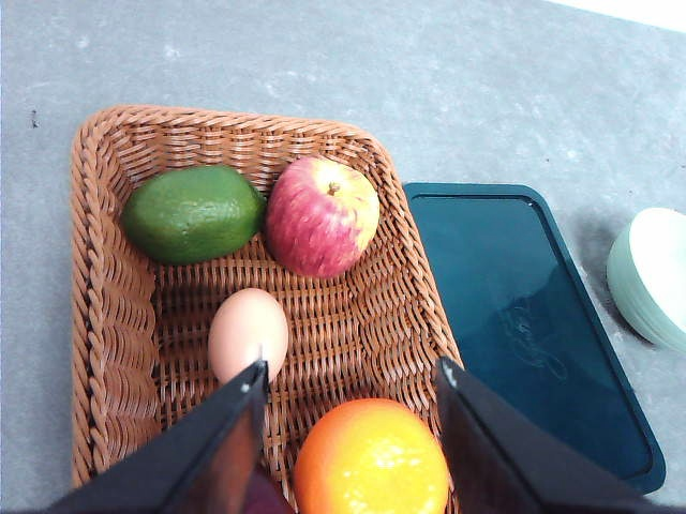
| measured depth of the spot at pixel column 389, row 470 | 234 millimeters |
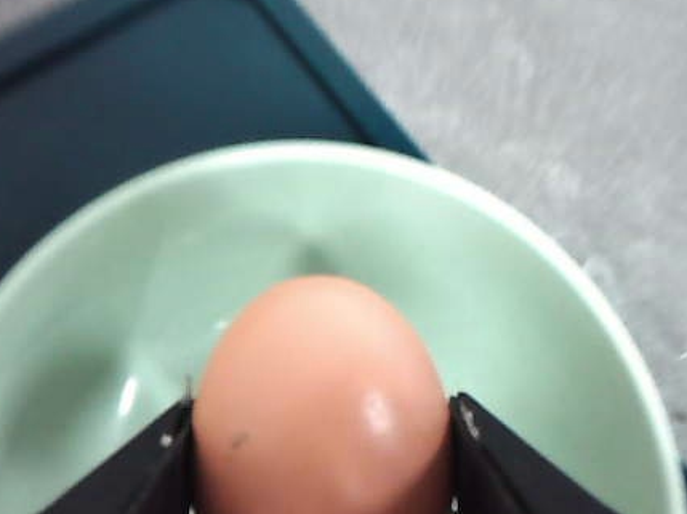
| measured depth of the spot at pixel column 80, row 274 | 144 millimeters |
